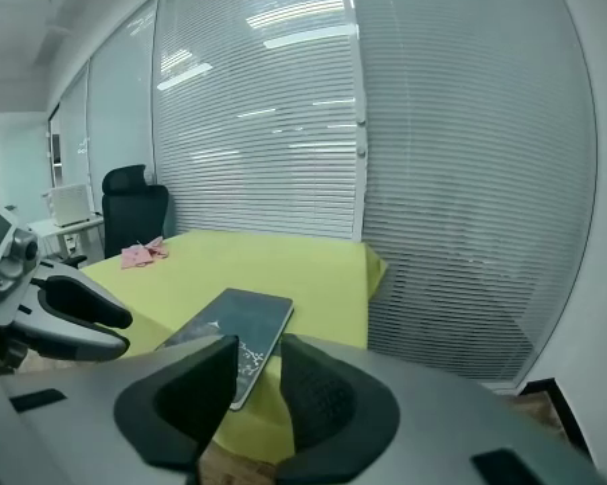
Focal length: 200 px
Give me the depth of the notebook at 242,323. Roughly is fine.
Depth: 11 in.
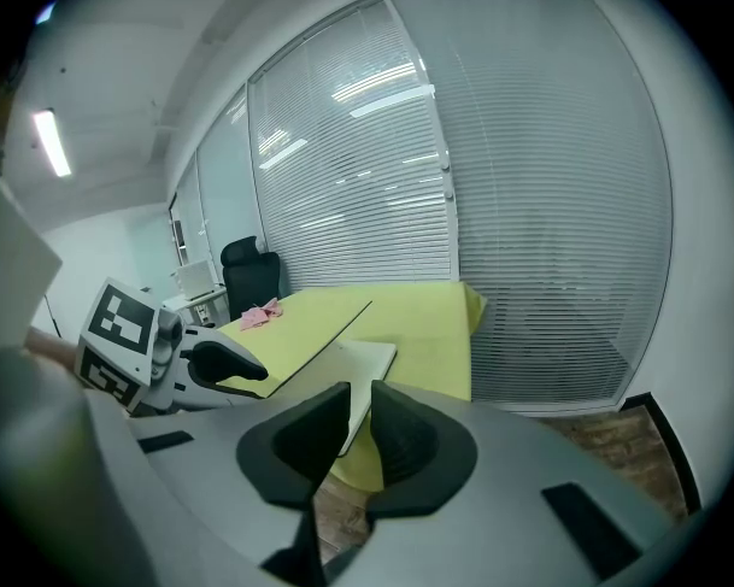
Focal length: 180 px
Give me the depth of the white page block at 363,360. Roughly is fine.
Depth: 12 in.
